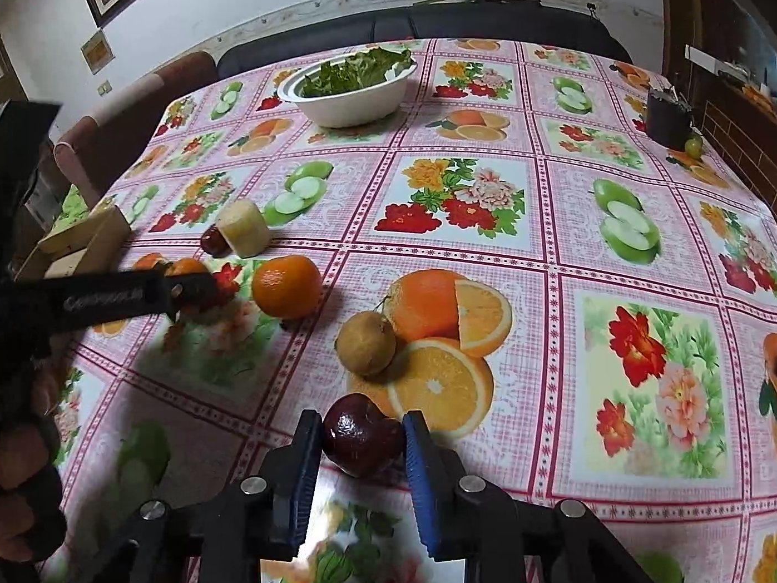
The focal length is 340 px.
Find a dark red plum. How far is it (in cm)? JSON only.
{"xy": [360, 435], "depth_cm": 11.0}
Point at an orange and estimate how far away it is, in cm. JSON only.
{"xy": [286, 286], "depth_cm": 16.1}
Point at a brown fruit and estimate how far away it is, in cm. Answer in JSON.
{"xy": [365, 343], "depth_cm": 14.0}
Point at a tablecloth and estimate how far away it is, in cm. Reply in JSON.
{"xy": [461, 261], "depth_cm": 18.2}
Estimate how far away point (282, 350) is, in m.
0.174
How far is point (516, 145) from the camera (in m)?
0.238
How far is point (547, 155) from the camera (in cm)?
22.3
